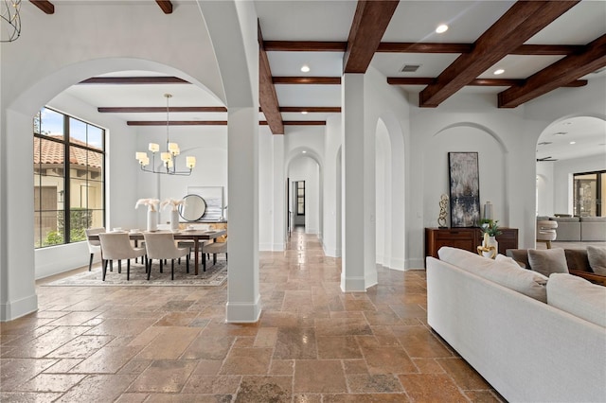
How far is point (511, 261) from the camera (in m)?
2.433
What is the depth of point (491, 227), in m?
4.254
